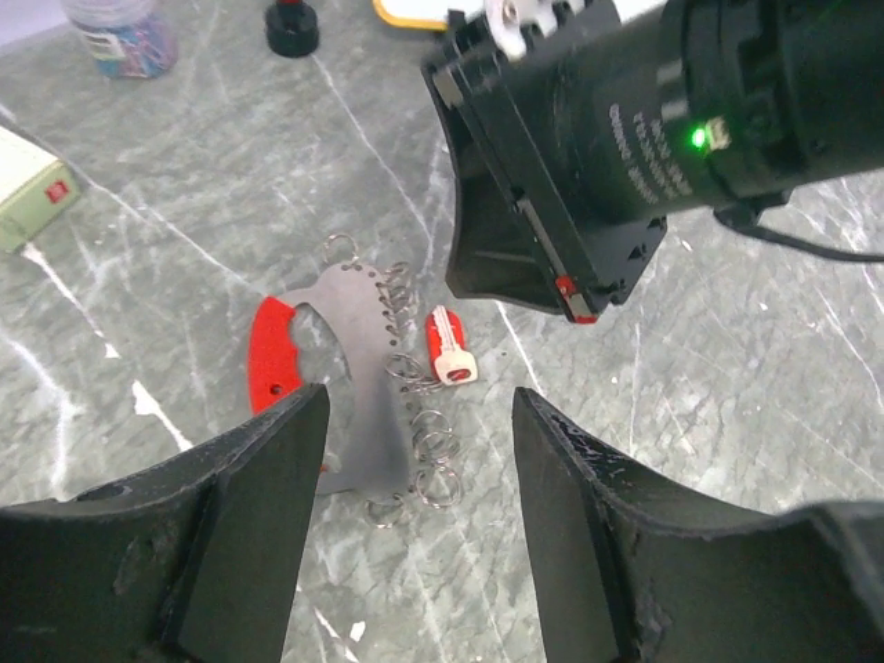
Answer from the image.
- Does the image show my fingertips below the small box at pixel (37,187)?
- Yes.
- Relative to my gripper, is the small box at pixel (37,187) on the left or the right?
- That's left.
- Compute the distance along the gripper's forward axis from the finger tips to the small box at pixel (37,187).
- Still 0.177 m.
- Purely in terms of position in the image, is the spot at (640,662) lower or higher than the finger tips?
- The spot at (640,662) is lower in the image.
